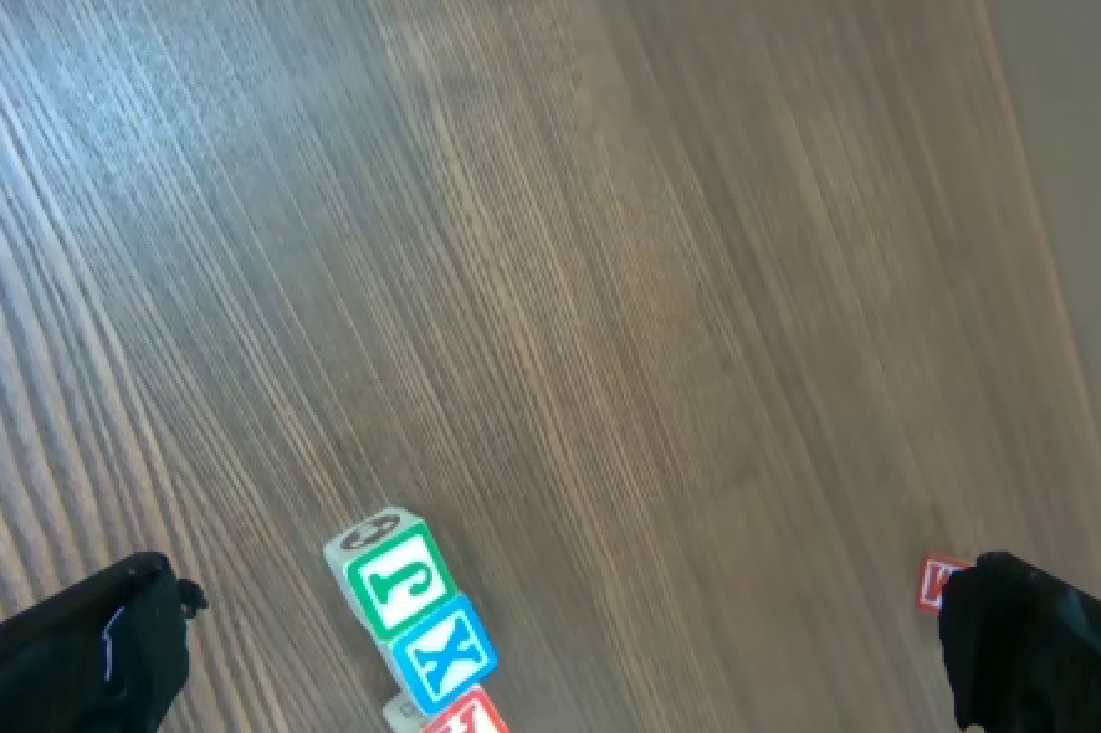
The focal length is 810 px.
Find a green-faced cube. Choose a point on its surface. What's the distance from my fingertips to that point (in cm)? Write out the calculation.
Where the fingertips would meet: pixel (569, 596), depth ≈ 9.5 cm
Green-faced cube: pixel (386, 560), depth ≈ 25.7 cm
Forward = object depth − fingertip depth = 25.7 − 9.5 = 16.2 cm
Right of the fingertips ≈ -6.0 cm
Down from the fingertips ≈ 4.6 cm
Distance = √(forward² + right² + down²) = √(16.2² + (-6.0)² + 4.6²) = 17.9 cm
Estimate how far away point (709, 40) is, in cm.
37.5
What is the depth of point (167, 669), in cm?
9.2
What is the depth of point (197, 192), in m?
0.262
